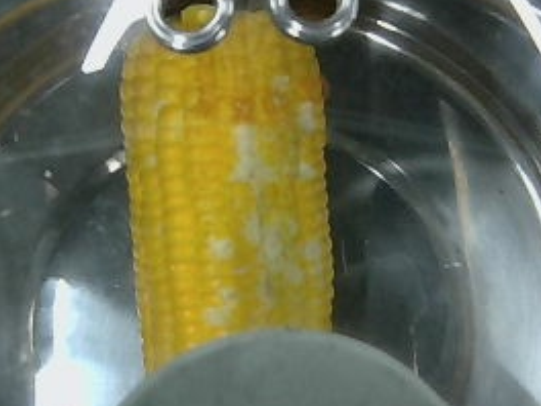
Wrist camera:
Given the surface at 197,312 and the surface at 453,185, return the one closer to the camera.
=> The surface at 197,312.
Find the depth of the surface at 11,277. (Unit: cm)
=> 27.2 cm.
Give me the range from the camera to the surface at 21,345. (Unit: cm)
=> 27.7 cm.
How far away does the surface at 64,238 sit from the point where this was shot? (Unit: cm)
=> 28.0 cm.
